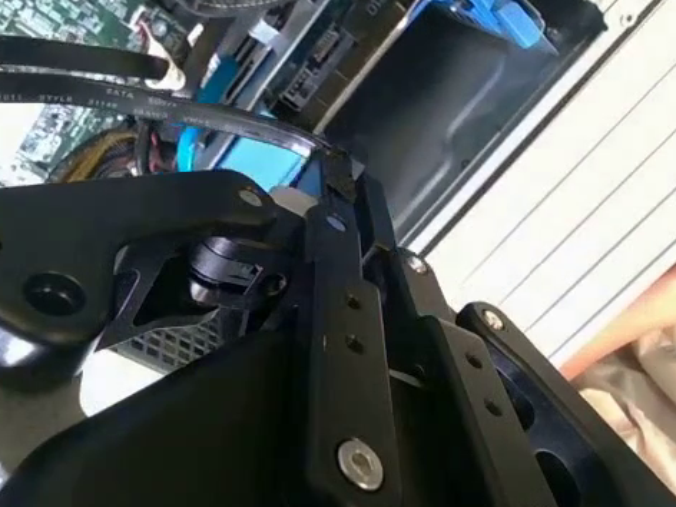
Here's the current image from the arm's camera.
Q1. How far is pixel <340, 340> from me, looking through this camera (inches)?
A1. approximately 3.3 in

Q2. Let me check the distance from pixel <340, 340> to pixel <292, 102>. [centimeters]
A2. approximately 11.3 cm

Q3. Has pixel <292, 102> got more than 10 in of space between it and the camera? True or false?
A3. false

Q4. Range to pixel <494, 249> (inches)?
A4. approximately 16.0 in

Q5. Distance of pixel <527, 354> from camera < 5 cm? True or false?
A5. false

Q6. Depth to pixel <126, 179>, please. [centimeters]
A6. approximately 9.4 cm

